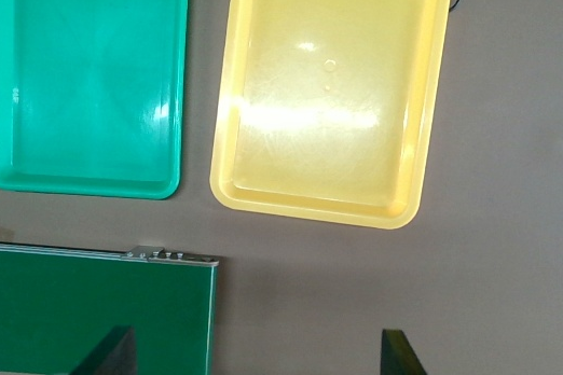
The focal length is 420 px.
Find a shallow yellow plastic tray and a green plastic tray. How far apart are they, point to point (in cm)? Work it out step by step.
Shallow yellow plastic tray: pixel (433, 88), depth: about 51.0 cm
Green plastic tray: pixel (87, 180), depth: about 54.7 cm
Gap across the image: about 45.5 cm
Depth gap = 54.7 - 51.0 = 3.7 cm
Straight-line distance = sqrt(gap across the image^2 + depth gap^2) = sqrt(45.5^2 + 3.7^2) = 45.7 cm
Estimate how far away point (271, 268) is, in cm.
56.0
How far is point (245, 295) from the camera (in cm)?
56.3
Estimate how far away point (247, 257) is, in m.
0.559
